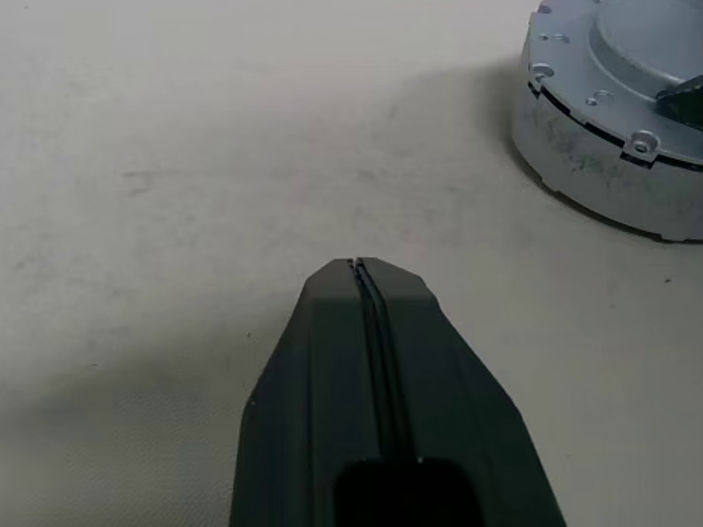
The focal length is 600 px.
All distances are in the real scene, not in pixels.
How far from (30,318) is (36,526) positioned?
4.6 cm

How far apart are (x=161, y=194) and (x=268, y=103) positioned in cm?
5.4

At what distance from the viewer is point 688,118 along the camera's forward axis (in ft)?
0.50

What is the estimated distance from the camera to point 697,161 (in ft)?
0.48

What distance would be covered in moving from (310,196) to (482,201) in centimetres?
4.8

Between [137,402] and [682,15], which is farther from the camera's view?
[682,15]

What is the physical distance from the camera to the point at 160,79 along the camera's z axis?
19.5 cm

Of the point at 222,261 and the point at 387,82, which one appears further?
the point at 387,82

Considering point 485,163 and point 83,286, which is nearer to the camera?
point 83,286

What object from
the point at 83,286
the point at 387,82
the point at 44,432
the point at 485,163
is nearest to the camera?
the point at 44,432

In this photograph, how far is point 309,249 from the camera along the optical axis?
0.15m

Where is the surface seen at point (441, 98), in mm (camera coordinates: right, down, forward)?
(30, -56, 203)

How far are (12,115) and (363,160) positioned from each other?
4.28 inches

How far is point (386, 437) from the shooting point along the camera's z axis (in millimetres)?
62

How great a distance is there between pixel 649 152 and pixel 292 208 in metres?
0.09

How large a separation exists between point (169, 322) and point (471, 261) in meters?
0.08

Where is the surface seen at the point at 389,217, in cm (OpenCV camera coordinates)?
(1.0, -1.2, 16.2)

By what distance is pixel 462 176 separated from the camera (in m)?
0.18

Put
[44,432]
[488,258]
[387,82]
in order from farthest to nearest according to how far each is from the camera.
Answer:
[387,82] → [488,258] → [44,432]

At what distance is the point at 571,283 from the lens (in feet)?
0.51

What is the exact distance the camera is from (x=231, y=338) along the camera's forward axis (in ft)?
0.43

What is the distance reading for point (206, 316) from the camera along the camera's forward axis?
0.13 meters

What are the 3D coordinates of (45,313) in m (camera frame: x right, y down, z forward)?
(-0.068, 0.011, 0.129)
